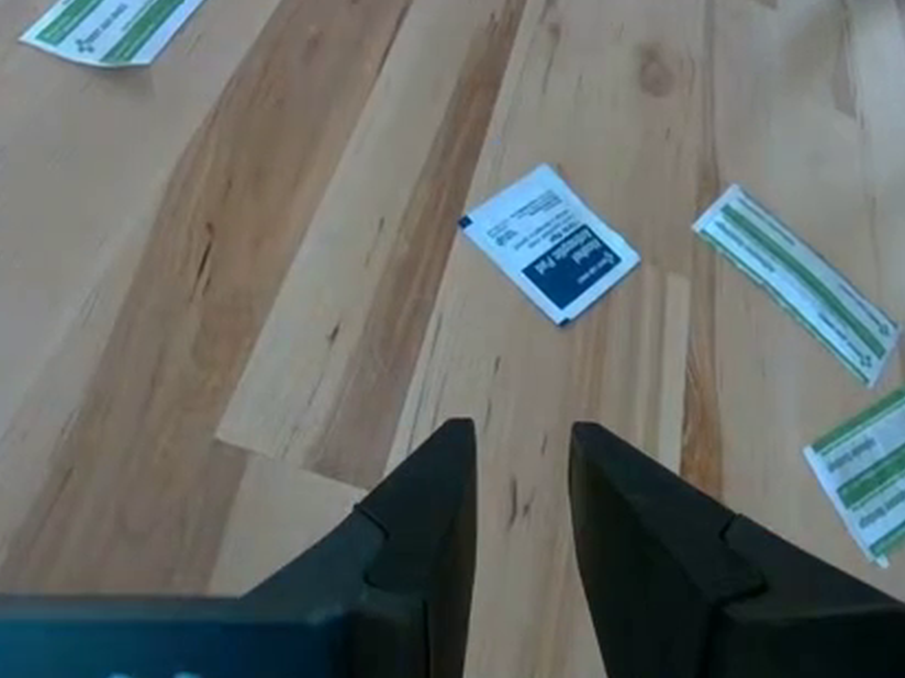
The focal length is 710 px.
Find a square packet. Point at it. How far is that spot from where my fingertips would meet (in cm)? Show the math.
Where the fingertips would meet: pixel (536, 459), depth ~ 11.0 cm
Square packet: pixel (550, 240), depth ~ 24.8 cm
Ahead = object depth - fingertip depth = 24.8 - 11.0 = 13.8 cm
Right of the fingertips ~ 1.8 cm
Down from the fingertips ~ -5.2 cm
Total distance = sqrt(ahead**2 + right**2 + down**2) = sqrt(13.8**2 + 1.8**2 + (-5.2)**2) = 14.9 cm
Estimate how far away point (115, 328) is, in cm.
18.4
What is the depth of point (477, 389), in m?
0.210
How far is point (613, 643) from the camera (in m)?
0.085
